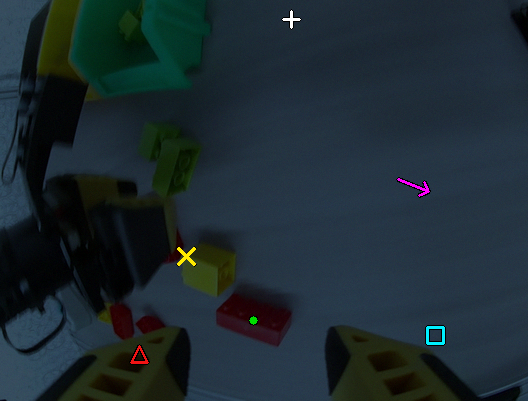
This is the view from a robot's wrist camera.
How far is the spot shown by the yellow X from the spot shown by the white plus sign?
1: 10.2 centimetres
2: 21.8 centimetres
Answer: 2
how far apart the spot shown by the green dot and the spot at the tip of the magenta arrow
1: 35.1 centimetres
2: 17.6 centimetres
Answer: 2
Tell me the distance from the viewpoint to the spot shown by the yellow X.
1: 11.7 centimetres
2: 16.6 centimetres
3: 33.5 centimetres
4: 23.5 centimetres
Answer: 4
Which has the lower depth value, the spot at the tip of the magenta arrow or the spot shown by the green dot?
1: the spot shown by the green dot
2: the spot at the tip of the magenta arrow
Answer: 2
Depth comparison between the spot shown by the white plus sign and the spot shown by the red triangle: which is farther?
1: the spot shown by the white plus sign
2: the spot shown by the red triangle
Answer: 1
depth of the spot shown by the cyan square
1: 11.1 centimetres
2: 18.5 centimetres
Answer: 2
